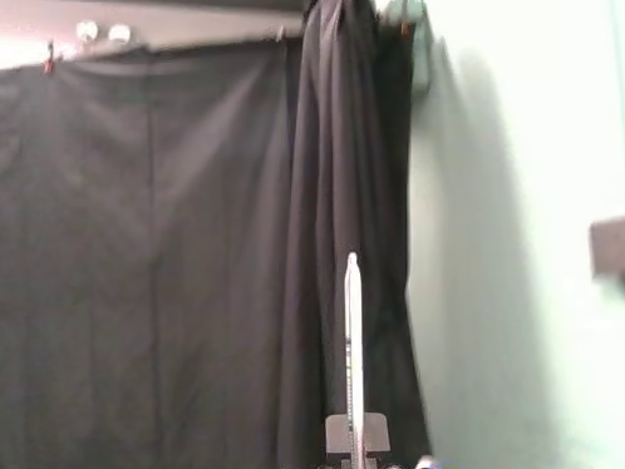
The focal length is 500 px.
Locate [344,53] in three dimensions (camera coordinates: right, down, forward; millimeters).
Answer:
(70, -392, 1078)

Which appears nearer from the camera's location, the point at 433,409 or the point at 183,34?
the point at 433,409

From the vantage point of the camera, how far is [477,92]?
1.102 metres

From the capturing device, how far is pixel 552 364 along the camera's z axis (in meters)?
0.869

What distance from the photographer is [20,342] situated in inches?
51.43

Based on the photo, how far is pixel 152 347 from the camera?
126.2cm

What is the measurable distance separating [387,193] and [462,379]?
0.486 meters

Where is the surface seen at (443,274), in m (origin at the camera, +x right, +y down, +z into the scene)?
(0.336, 0.102, 1.255)

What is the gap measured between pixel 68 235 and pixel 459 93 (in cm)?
107.0

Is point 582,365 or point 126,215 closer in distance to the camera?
point 582,365

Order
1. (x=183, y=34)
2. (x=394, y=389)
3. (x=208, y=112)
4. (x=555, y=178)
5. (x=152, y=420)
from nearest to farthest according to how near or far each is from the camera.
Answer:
(x=555, y=178) → (x=394, y=389) → (x=152, y=420) → (x=208, y=112) → (x=183, y=34)

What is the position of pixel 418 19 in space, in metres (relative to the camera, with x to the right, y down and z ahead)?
(0.277, -0.562, 1.296)

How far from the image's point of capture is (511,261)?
98.7cm

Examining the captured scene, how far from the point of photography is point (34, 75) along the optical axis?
141.7cm

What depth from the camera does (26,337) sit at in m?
1.307

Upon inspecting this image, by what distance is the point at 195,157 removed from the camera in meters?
1.316

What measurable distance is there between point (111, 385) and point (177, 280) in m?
0.318

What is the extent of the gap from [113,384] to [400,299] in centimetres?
76.6

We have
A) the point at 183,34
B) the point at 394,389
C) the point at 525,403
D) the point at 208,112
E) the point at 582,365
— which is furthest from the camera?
the point at 183,34

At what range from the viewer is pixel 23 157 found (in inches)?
54.34

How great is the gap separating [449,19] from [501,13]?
8.56 inches

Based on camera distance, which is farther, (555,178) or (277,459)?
(277,459)

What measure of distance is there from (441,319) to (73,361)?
96.1 cm
